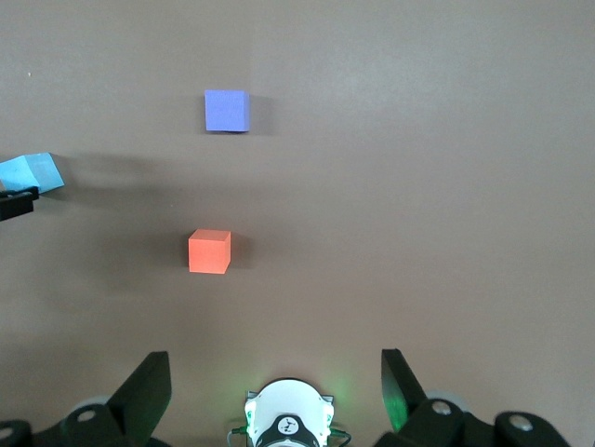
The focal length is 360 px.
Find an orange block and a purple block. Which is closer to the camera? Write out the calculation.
Orange block: pixel (209, 251), depth ≈ 61.3 cm
Purple block: pixel (227, 110), depth ≈ 55.0 cm
Comparison: 55.0 < 61.3
Closer: purple block
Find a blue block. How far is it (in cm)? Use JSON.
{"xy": [33, 174], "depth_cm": 58.1}
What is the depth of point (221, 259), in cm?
61.6
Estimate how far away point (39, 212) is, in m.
0.66
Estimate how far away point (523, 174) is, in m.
0.63
